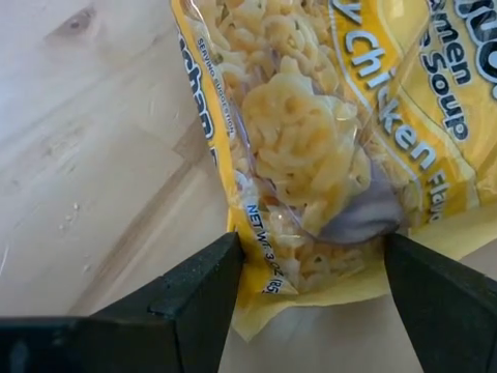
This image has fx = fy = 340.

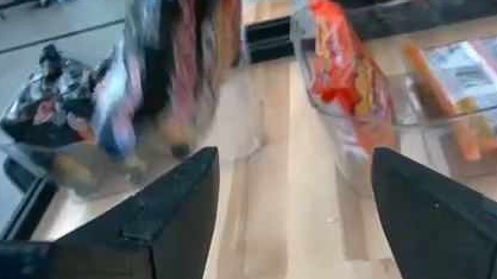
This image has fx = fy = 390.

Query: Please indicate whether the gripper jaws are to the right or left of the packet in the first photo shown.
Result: left
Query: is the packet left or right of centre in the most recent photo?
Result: right
